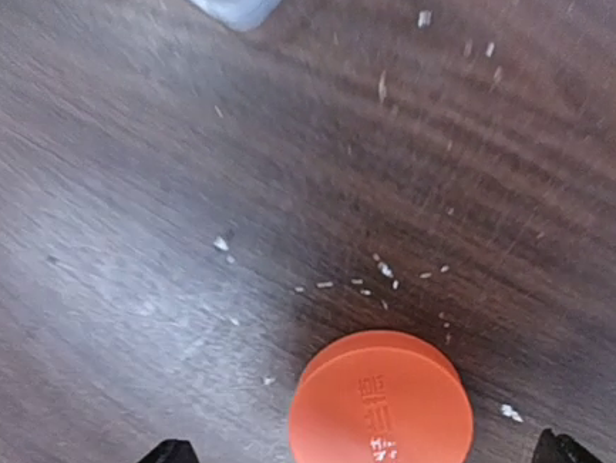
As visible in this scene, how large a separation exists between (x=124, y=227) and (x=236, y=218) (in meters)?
0.04

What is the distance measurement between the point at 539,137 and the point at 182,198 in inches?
4.30

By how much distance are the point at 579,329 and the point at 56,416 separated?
186mm

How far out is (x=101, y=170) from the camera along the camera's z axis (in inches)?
5.82

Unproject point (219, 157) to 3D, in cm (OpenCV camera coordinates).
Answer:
(-2.7, -2.2, 14.2)

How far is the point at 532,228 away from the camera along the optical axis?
5.18 inches

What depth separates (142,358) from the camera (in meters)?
0.15

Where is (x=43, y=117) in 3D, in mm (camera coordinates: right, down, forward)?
(-94, -38, 150)

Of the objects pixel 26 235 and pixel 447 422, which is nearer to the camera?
pixel 447 422

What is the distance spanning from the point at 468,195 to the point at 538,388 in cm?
6.5

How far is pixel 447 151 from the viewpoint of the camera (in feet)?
0.44

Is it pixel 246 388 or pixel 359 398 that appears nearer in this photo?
pixel 359 398

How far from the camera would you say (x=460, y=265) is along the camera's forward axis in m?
0.14

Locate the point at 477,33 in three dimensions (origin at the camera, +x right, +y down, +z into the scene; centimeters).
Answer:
(5.0, -5.9, 13.0)

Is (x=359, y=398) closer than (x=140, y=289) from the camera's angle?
Yes

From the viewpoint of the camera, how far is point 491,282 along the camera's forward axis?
0.441 ft

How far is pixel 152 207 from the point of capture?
14.6 centimetres

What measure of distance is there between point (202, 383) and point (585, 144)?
14.1 cm

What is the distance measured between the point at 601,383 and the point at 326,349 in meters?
0.09

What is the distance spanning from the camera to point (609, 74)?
12.5 centimetres

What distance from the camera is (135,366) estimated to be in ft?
0.49
